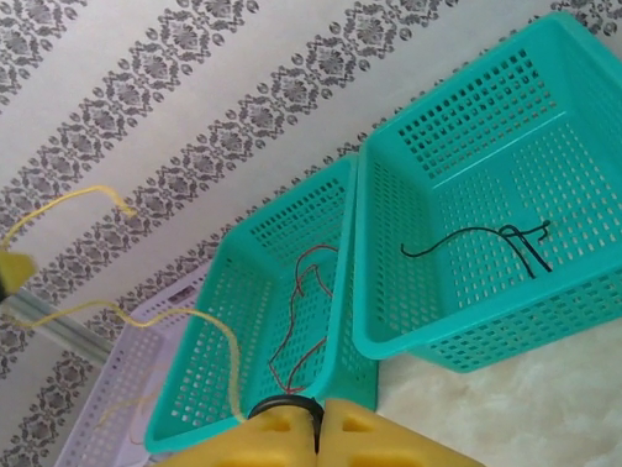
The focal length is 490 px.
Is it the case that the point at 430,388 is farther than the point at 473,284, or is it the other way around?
the point at 473,284

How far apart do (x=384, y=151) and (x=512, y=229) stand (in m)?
0.20

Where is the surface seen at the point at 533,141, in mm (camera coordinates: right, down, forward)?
(256, -105, 554)

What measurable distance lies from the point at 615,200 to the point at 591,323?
0.434 feet

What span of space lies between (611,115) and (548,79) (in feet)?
0.47

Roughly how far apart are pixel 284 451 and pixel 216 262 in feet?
2.09

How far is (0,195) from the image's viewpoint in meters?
0.79

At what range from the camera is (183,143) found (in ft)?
2.25

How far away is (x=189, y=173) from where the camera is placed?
28.29 inches

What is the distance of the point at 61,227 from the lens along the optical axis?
81.7cm

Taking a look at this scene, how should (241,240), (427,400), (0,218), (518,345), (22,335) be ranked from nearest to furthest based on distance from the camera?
(518,345) < (427,400) < (241,240) < (0,218) < (22,335)

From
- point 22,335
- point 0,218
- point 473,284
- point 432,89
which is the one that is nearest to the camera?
point 473,284

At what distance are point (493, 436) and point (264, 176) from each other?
46.5 cm

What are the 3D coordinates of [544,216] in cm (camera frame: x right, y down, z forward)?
(22.8, -1.6, 47.0)

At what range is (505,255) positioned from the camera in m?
0.47

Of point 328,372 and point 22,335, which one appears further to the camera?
point 22,335

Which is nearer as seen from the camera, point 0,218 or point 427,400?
point 427,400

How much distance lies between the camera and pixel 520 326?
1.149 ft

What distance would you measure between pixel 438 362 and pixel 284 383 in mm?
241

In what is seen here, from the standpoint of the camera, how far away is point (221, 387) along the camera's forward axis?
587 millimetres

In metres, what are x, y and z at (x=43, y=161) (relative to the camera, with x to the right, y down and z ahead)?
(-0.403, -0.109, 0.733)

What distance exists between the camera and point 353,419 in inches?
3.19

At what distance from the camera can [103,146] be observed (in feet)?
2.31
